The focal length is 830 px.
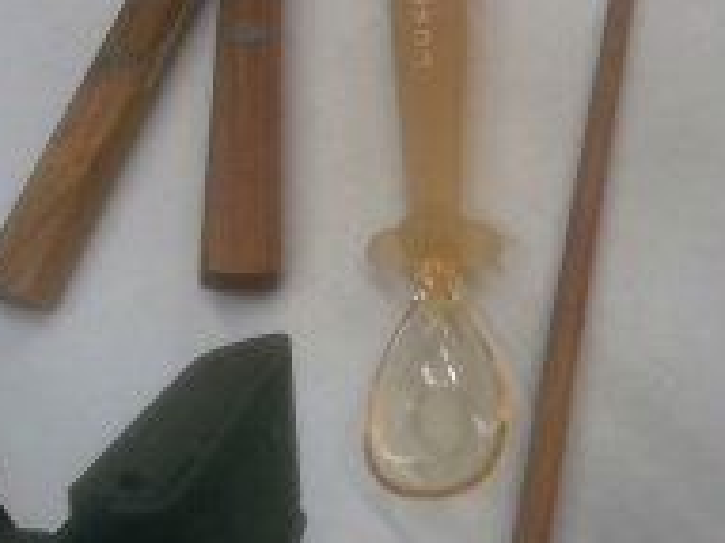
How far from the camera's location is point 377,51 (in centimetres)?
20.4

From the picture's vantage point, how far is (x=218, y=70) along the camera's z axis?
19.9 cm

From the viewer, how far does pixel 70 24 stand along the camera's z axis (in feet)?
0.76

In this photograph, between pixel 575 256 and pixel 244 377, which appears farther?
pixel 575 256

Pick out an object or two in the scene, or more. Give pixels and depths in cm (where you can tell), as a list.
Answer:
- clear amber spoon (438,389)
- brown chopstick (571,332): 16.2 cm

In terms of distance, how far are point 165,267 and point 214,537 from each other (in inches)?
4.97

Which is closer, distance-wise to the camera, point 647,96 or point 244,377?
point 244,377

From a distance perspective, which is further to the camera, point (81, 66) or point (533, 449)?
point (81, 66)

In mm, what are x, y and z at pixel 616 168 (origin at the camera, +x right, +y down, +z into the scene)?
(55, -22, 175)

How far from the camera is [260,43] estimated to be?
19.9 cm

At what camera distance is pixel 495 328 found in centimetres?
16.8

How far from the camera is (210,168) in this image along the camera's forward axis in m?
0.19

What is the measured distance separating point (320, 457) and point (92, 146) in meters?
0.09

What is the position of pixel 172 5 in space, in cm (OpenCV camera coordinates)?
(-4.4, -6.3, 21.1)

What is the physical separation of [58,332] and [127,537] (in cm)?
13.7

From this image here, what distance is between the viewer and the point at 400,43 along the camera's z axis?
0.608 ft

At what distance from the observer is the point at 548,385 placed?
0.522ft

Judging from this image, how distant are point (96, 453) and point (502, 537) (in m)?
0.09
